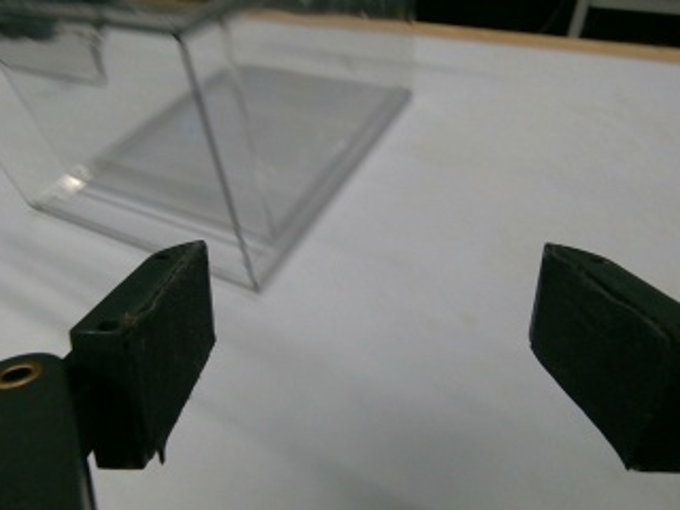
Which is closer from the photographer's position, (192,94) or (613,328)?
(613,328)

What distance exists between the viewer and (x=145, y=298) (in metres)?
0.073

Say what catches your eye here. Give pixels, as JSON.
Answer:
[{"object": "clear box", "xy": [205, 117]}]

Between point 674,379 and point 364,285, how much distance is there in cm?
13.9

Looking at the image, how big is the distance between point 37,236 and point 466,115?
10.10 inches

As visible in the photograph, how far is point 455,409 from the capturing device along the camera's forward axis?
0.527ft

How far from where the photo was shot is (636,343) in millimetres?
72

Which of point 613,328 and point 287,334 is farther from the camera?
point 287,334

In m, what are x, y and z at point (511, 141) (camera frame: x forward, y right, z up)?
(0.270, 0.100, 0.066)

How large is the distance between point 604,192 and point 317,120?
15.0 cm

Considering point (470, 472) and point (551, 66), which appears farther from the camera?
point (551, 66)

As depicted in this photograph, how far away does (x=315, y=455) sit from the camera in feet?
0.500

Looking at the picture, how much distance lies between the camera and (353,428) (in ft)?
0.518

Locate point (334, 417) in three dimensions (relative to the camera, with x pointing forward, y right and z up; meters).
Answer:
(0.161, -0.002, -0.057)

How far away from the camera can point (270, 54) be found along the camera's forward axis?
158 mm

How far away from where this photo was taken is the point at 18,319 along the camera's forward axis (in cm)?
20.2

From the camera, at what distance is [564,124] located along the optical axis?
0.278 m

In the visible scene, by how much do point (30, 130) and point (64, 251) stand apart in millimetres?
62
